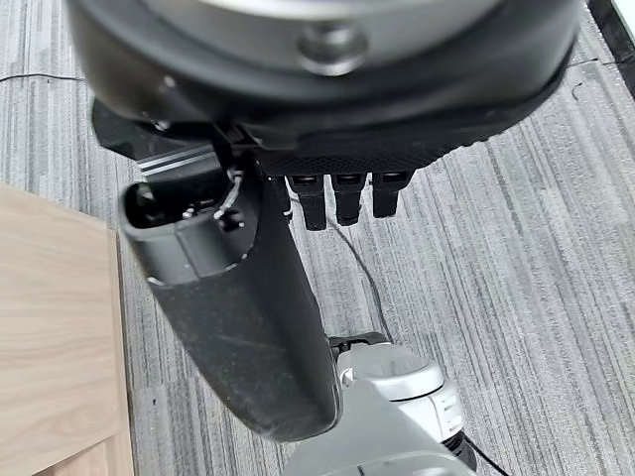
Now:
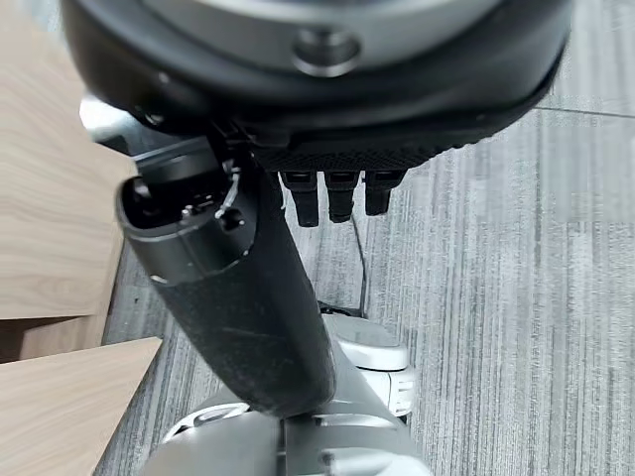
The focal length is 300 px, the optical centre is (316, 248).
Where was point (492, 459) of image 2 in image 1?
[550, 431]
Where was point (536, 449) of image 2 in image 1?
[586, 405]
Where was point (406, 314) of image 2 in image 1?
[419, 320]
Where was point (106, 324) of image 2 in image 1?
[132, 436]
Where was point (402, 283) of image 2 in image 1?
[404, 291]
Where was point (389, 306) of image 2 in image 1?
[401, 318]
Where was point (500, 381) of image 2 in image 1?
[529, 353]
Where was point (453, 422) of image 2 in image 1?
[502, 409]
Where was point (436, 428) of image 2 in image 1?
[487, 421]
